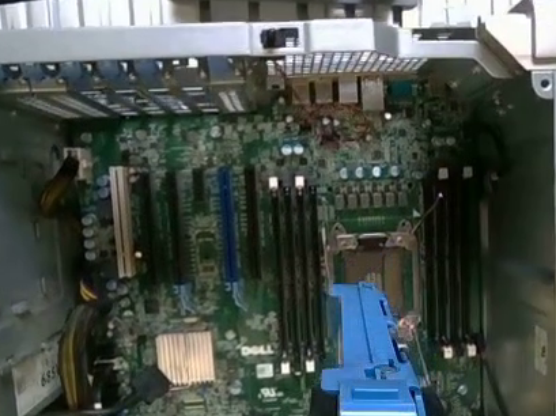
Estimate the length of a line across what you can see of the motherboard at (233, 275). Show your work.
Physical size ≈ 31.2 cm
Opposite edges: (98, 293), (478, 243)
Apparent size = √((478 − 98)² + (293 − 243)²) = 383 px
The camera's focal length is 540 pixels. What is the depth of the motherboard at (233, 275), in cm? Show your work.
Distance = focal length × physical size / apparent size = 540 × 31.2 / 383 = 44.0 cm
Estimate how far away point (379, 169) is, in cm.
43.9
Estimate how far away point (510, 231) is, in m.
0.388
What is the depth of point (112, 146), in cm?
42.1
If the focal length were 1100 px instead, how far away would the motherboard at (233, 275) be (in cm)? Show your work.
Distance = focal length × physical size / apparent size = 1100 × 31.2 / 383 = 89.6 cm
